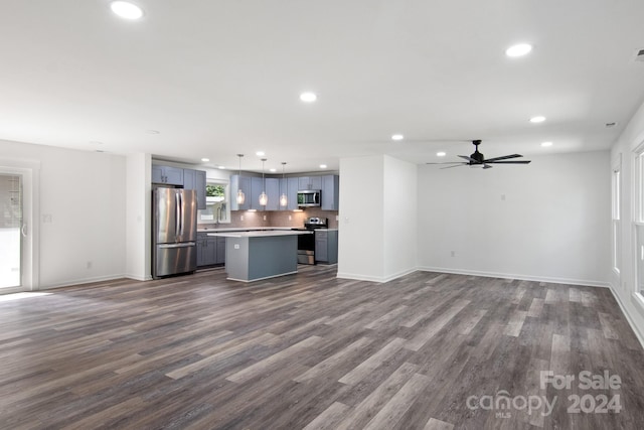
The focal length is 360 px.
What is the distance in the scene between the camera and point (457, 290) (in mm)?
6160

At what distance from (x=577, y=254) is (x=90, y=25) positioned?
25.7 ft

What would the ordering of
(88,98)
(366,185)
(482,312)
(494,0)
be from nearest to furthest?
(494,0), (88,98), (482,312), (366,185)

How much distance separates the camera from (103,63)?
280cm

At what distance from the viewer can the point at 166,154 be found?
717cm

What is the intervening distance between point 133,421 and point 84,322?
8.49 feet

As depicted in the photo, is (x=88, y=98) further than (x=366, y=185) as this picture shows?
No

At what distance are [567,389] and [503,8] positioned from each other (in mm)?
2654

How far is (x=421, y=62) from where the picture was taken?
2.74 metres

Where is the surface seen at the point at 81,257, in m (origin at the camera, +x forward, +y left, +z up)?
(6.63, 4.40, -0.77)

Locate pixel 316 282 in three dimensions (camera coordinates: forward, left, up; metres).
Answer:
(6.79, 0.10, -1.26)

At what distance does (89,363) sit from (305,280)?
425 centimetres

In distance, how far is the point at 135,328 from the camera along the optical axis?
403 cm

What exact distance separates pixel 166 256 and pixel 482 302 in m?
5.77

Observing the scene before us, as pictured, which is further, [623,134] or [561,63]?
[623,134]

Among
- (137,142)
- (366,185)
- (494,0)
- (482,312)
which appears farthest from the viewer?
(366,185)

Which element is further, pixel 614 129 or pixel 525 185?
pixel 525 185

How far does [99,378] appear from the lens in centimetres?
281

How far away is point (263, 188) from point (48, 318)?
6445 millimetres

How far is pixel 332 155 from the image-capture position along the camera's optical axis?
7.06m

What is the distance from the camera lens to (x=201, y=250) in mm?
8320

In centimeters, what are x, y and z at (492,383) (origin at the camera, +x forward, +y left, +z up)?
(278, -130, -128)

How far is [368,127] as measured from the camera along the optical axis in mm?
4762
